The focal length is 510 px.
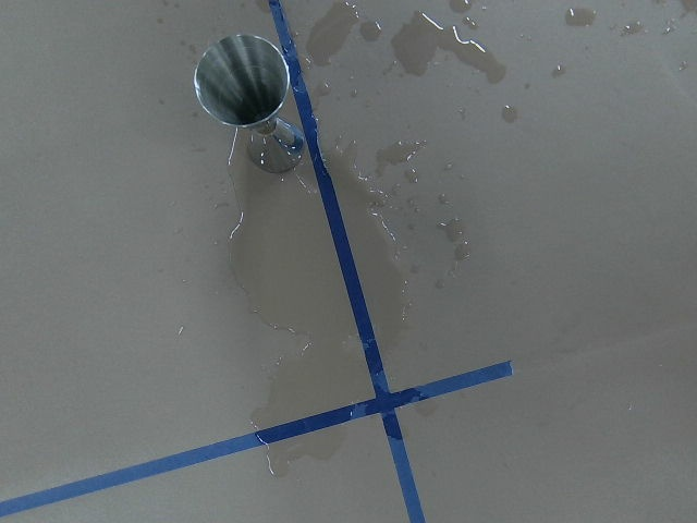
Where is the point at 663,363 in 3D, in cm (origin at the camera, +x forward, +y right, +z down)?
(35.9, 22.4, 7.1)

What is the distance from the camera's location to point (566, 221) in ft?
1.199

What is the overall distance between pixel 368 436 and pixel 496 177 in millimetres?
207

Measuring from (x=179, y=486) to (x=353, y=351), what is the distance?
0.156 m

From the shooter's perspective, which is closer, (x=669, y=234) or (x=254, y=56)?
(x=254, y=56)

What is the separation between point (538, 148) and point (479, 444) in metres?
0.216

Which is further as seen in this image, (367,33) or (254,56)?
(367,33)

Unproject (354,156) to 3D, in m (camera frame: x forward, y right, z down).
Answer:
(0.369, 0.004, -0.079)

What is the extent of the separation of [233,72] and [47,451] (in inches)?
11.67

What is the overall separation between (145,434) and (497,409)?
0.823 ft

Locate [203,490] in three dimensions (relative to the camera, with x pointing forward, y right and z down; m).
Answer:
(0.357, -0.103, 0.160)

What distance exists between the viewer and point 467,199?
0.367m

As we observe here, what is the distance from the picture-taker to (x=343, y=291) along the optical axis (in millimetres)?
365

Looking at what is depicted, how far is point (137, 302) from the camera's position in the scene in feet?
1.201

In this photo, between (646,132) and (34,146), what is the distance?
0.449 meters

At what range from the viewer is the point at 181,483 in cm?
35.8

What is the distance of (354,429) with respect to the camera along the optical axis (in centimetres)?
35.9

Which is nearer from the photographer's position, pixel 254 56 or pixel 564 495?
pixel 254 56

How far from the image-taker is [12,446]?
36.2 centimetres

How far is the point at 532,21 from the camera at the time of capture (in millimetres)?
373

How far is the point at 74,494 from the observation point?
35.7 centimetres
